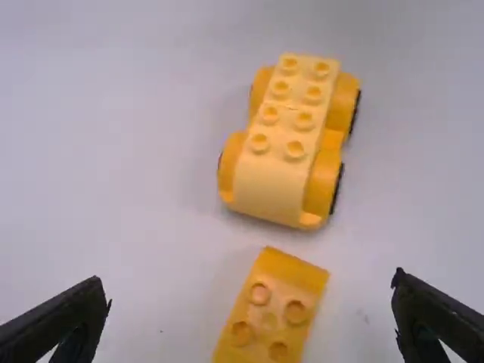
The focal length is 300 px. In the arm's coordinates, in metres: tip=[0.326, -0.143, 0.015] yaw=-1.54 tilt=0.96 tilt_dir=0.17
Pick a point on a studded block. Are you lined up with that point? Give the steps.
Studded block: at (270, 313)
Going straight down, the gripper lands at: (266, 302)
Error right in the picture ≈ 0.001 m
Error up in the picture ≈ -0.004 m
Picture right, in the arm's axes = (cos(yaw), sin(yaw)) = (cos(-1.54), sin(-1.54)) = (0.031, -1.000)
Picture up, in the arm's axes = (-sin(yaw), cos(yaw)) = (1.000, 0.031)
Move = error right × picture right + error up × picture up = 0.001 × (0.031, -1.000) + (-0.004) × (1.000, 0.031) = (-0.004, -0.001) m
Goal = tip + move = (0.326, -0.143) + (-0.004, -0.001) = (0.322, -0.144) m
Distance to move = √((-0.004)² + (-0.001)²) = 0.004 m
Lined up (within 0.02 m)? 0.004 < 0.02, so yes
